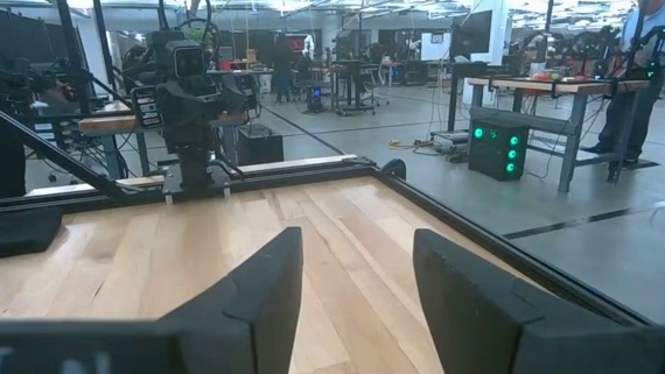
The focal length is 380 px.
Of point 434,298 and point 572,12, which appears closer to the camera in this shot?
point 434,298

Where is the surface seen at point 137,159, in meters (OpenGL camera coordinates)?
(-1.362, 0.195, -2.597)

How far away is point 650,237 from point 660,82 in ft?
5.180

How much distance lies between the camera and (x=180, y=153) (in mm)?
693

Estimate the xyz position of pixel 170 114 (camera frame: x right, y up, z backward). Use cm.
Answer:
(-23.5, 10.5, -54.6)

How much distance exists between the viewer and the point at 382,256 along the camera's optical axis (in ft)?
1.611

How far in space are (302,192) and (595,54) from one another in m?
3.479

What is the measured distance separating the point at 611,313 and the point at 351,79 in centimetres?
529.8

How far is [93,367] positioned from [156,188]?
76.3cm

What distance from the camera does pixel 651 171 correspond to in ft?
11.535

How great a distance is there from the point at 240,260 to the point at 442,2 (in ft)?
17.625

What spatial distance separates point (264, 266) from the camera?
81 millimetres

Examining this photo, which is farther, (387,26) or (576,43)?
(387,26)

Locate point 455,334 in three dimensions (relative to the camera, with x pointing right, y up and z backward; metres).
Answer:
(0.025, -0.031, -0.078)

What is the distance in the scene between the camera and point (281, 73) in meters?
5.257

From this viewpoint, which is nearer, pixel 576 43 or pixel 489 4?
pixel 576 43

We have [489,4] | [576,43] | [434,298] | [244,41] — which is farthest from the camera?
[244,41]

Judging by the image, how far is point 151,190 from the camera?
2.263 feet

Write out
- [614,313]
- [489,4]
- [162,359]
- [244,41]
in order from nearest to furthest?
1. [162,359]
2. [614,313]
3. [489,4]
4. [244,41]

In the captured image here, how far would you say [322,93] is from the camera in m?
5.474

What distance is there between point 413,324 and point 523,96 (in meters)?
3.756

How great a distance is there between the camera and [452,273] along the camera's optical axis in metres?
0.078

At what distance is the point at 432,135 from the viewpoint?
4.739 meters
